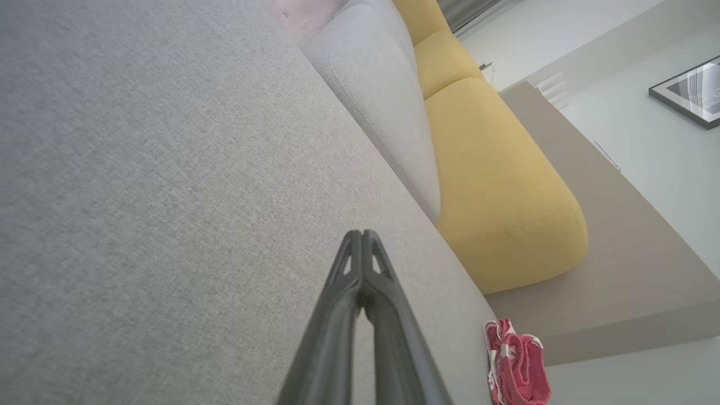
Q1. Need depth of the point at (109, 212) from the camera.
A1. 12.9 cm.

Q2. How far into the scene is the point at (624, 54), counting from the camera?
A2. 153.4 cm.

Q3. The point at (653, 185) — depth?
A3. 108.8 cm.

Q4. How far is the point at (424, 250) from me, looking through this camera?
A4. 42.3 cm.

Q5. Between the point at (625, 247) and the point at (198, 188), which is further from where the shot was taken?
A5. The point at (625, 247).

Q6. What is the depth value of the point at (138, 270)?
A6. 13.1 cm.

